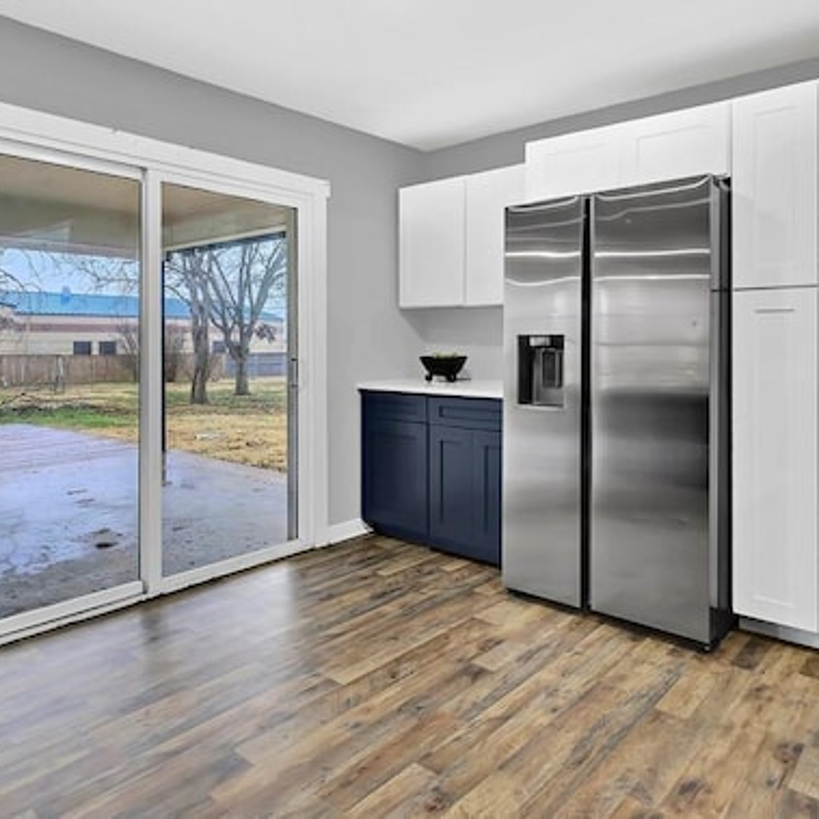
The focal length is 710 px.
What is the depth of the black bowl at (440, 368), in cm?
430.1
